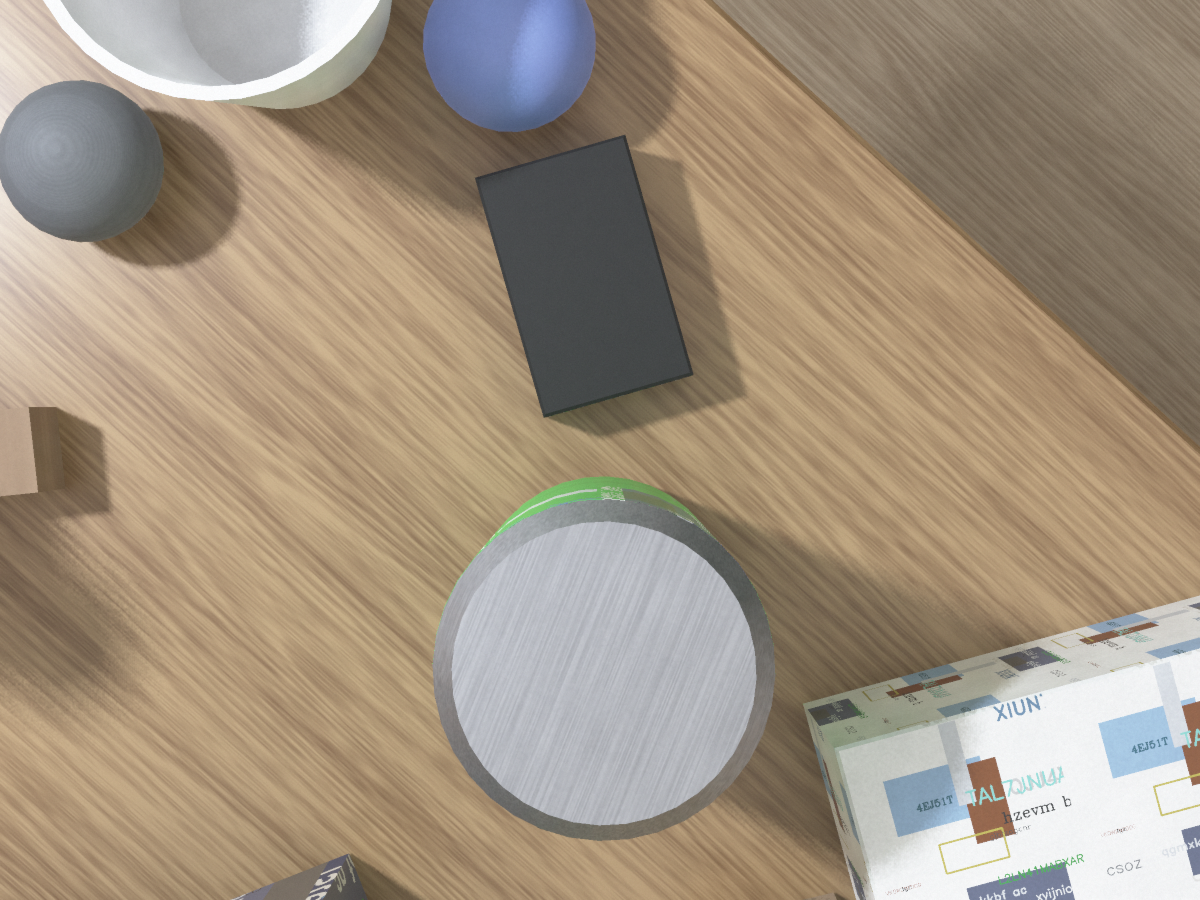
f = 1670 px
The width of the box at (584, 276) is 39 mm.
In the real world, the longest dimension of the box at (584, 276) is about 62 mm.
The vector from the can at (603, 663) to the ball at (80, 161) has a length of 184 mm.
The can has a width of 66 mm.
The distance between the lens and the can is 318 mm.
